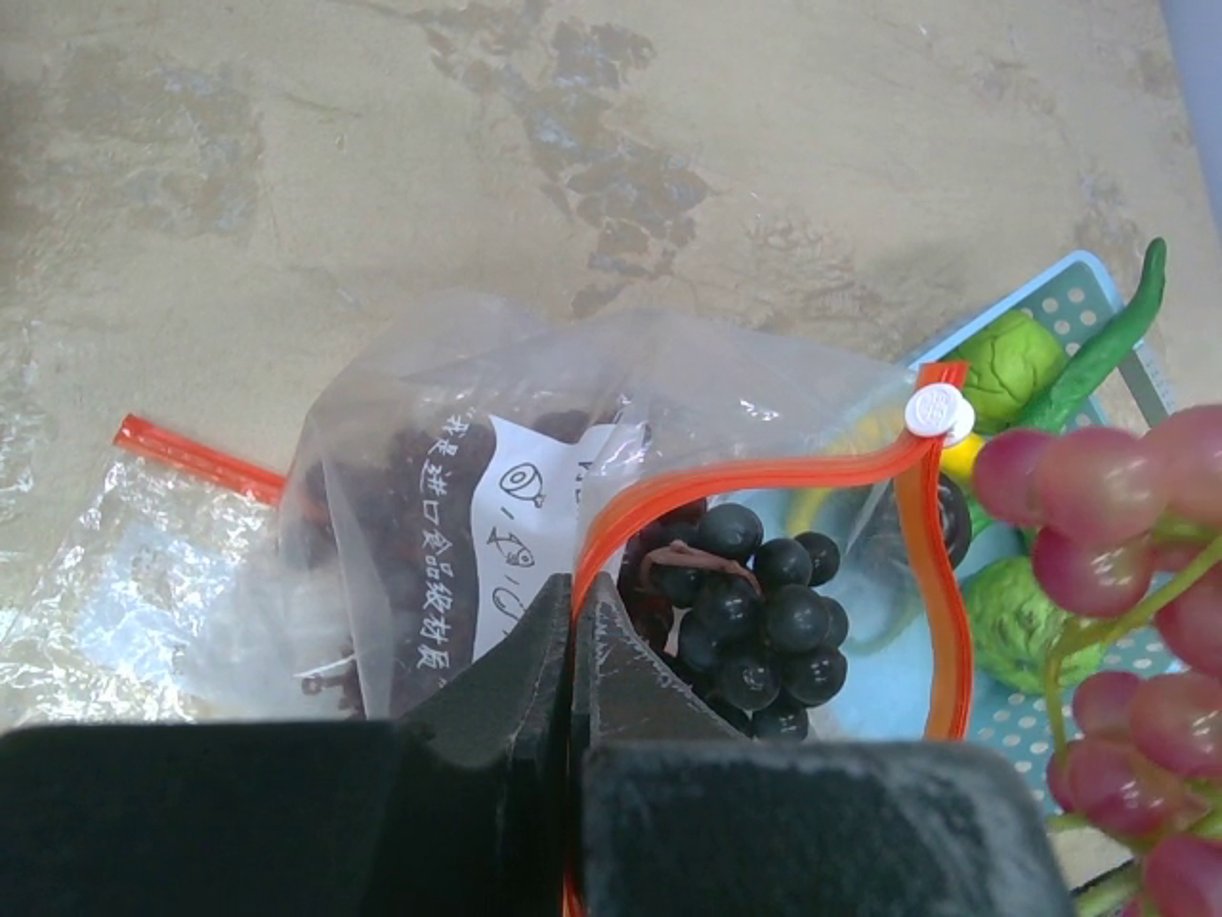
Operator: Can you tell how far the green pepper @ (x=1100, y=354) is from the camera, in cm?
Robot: 38.1cm
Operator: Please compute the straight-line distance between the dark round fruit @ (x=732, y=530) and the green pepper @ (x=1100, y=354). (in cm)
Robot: 27.9cm
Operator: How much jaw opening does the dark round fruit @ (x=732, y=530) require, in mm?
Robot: 20mm
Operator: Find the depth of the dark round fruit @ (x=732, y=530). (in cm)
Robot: 22.1cm
